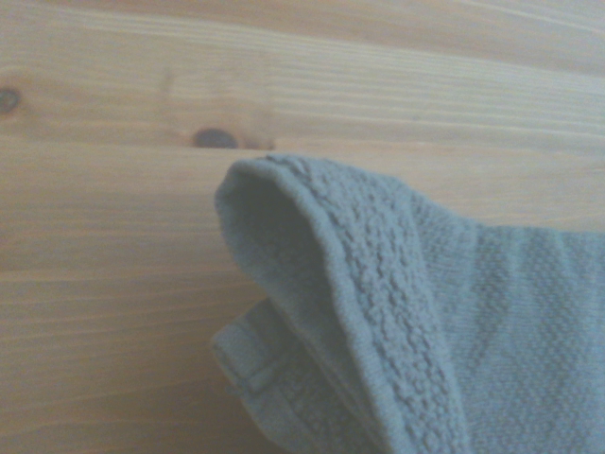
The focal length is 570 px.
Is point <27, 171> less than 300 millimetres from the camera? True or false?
true
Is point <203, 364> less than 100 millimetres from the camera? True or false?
false
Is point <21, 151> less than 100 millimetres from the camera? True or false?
false
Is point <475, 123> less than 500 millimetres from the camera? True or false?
true
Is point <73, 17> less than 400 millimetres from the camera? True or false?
true
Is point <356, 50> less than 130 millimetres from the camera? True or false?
false
